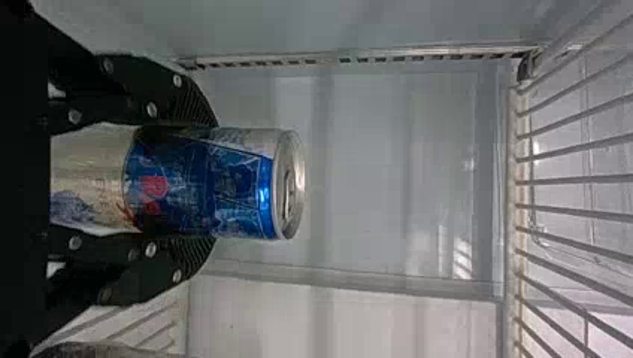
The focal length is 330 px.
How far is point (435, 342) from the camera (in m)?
0.255
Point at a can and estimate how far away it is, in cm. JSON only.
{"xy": [214, 182], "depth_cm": 13.2}
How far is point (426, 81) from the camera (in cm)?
27.4
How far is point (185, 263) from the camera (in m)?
0.151
